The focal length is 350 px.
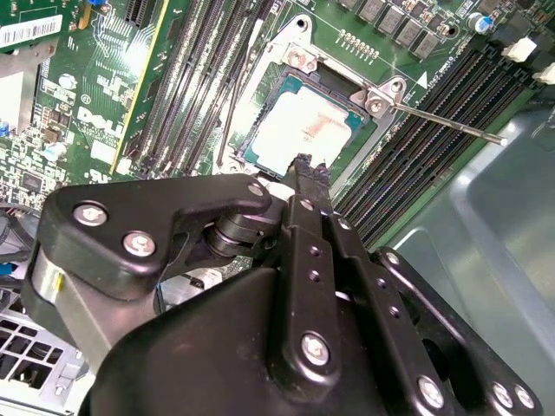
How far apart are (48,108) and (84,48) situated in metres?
0.04

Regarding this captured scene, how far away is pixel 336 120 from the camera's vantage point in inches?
6.94

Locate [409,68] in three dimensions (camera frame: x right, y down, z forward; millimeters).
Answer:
(65, -67, 167)

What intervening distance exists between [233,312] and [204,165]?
145 mm

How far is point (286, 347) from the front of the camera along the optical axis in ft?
0.20

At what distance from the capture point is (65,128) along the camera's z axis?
7.66 inches

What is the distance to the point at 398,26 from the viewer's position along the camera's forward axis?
0.15 m

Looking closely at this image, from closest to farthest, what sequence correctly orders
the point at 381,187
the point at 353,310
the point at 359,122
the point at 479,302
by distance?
the point at 353,310
the point at 479,302
the point at 359,122
the point at 381,187

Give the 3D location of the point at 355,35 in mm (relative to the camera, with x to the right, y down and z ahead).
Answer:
(37, -80, 160)

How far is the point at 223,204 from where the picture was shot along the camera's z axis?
0.325 ft

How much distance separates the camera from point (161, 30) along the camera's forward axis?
0.14 m

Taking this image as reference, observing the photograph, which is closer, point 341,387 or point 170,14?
point 341,387

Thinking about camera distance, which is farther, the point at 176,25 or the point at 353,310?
the point at 176,25

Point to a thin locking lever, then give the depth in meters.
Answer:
[442,121], 0.137 meters

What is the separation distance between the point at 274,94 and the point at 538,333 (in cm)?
15.2

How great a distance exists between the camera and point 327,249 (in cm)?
9.7

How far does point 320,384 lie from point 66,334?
0.196 feet

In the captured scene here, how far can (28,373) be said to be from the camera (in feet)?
0.73
